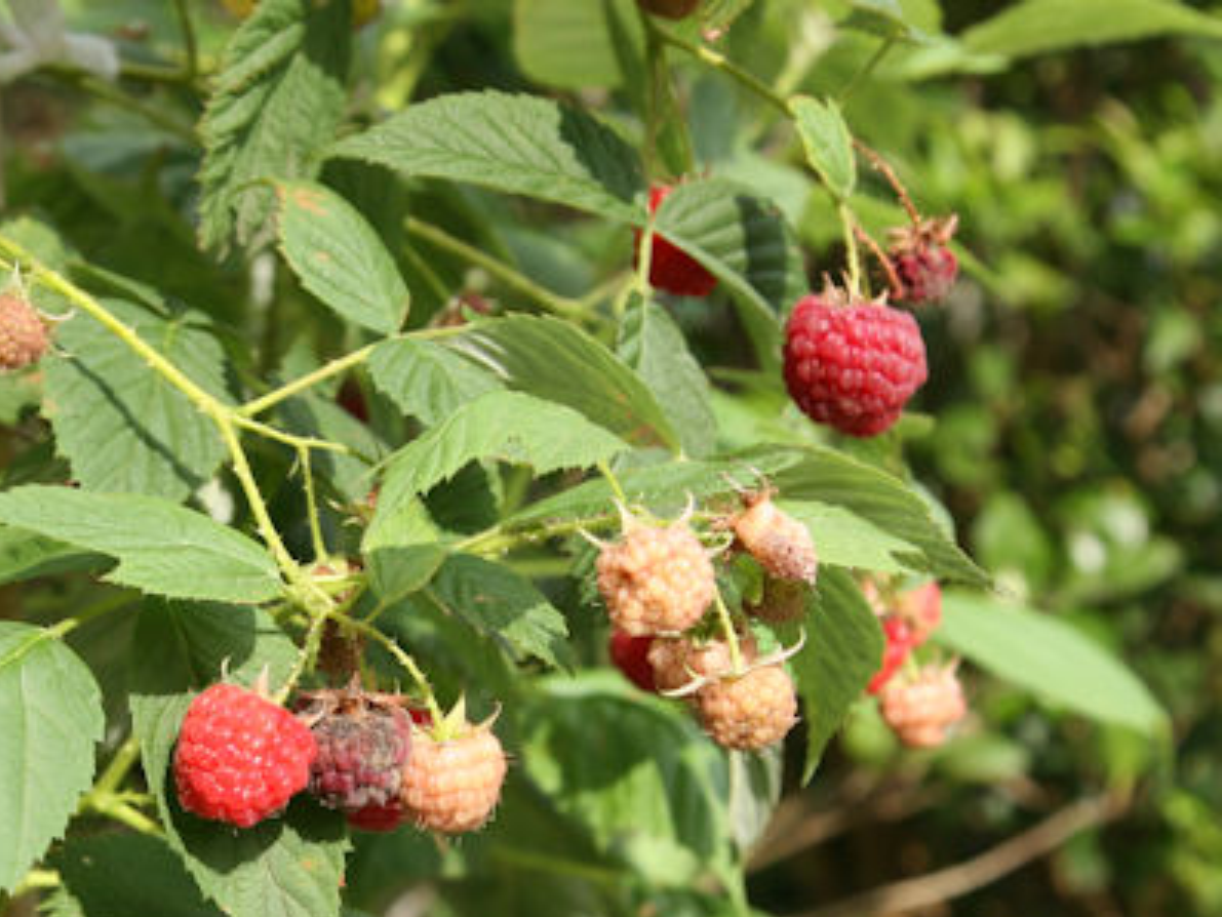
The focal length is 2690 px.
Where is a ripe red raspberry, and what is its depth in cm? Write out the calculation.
Pixel: (851, 361)
Edges: (789, 321), (906, 398)
Span in pixels = sqrt((906 - 789)^2 + (398 - 321)^2) = 140 px
Real span ≈ 2.0 cm
Distance from the camera = focal length * real span / span in pixels = 2690 * 2.0 / 140 = 38.4 cm
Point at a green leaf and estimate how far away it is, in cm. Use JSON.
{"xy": [213, 853], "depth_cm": 34.2}
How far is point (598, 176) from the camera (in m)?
0.405
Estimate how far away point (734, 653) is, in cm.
34.4
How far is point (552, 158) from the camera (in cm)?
40.3
